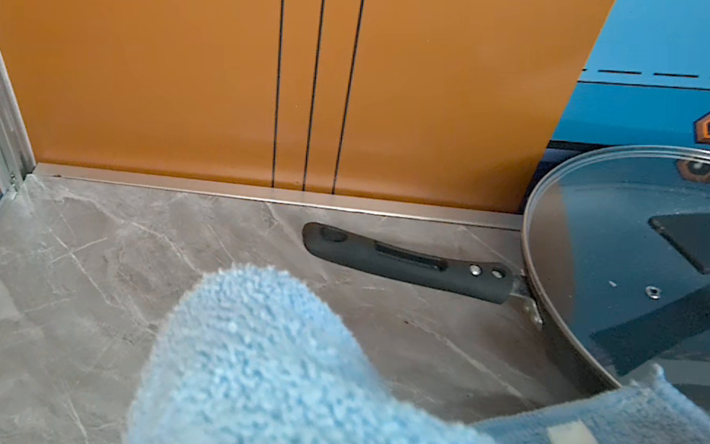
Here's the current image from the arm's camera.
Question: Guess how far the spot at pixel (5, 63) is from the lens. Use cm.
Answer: 52.7 cm.

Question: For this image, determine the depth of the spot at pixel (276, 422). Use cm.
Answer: That's 7.6 cm.

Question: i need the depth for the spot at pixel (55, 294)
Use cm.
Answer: 48.4 cm.

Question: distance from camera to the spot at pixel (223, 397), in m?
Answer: 0.079 m or so.

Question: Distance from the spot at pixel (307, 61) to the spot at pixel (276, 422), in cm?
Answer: About 50.4 cm, straight-line.

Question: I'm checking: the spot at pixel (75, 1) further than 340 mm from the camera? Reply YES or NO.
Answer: YES.

